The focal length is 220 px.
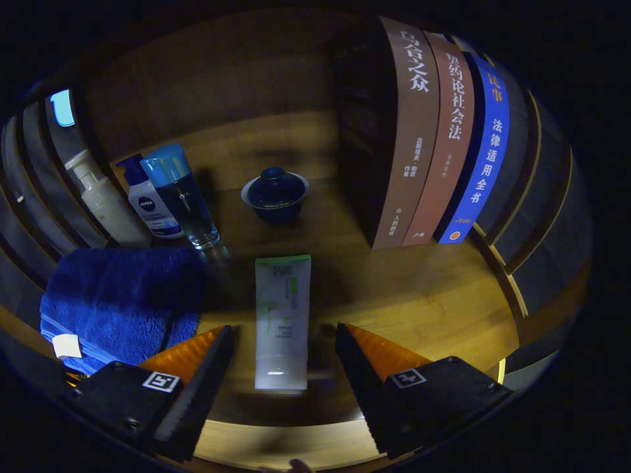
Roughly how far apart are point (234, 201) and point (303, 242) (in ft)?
0.448

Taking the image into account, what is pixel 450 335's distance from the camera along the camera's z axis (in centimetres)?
14.7

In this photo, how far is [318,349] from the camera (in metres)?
0.148

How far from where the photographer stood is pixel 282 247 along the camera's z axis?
22.7 centimetres

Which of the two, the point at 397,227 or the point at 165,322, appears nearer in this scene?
the point at 165,322

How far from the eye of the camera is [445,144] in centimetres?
12.7

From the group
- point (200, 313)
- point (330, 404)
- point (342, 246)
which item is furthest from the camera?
point (342, 246)

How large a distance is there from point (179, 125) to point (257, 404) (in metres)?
0.375

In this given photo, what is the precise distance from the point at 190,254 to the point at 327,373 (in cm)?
16.7

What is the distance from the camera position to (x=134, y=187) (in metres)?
0.173

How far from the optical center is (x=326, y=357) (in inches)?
5.64

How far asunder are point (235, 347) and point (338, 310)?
0.311 feet

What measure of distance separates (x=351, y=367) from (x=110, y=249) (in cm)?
24.7

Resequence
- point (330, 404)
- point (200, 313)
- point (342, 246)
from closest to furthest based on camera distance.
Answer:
point (330, 404) < point (200, 313) < point (342, 246)

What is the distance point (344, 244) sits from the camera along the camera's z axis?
228mm

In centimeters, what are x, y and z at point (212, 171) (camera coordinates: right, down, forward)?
(-15.2, -11.7, 28.6)

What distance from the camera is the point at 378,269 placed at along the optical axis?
0.669 feet

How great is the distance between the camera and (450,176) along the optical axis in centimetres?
15.1

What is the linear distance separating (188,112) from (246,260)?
24.3cm

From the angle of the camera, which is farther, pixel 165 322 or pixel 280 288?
pixel 280 288

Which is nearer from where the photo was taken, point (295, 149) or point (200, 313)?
point (200, 313)

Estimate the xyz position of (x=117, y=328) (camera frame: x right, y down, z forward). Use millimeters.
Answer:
(-141, 77, 91)

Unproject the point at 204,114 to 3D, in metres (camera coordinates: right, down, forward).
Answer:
(-0.140, -0.192, 0.215)
